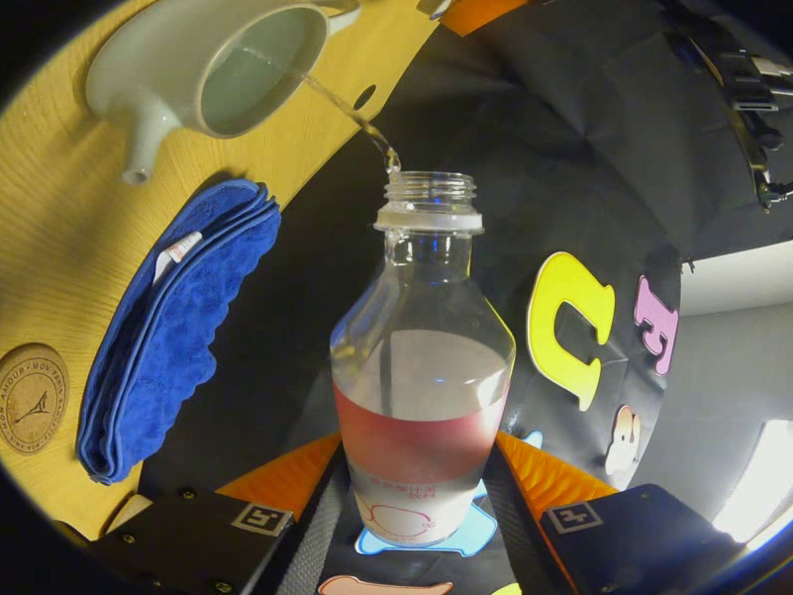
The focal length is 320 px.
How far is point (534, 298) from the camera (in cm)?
55.2
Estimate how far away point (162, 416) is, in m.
0.209
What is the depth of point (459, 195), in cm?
8.2
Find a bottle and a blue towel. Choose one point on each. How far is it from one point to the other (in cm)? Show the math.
Bottle: pixel (420, 338), depth ~ 8.0 cm
Blue towel: pixel (151, 362), depth ~ 17.2 cm
Offset in the image plane ~ 20.4 cm
Depth offset = 17.2 - 8.0 = 9.2 cm
Straight-line distance = sqrt(offset in the image plane**2 + depth offset**2) = sqrt(20.4**2 + 9.2**2) = 22.4 cm
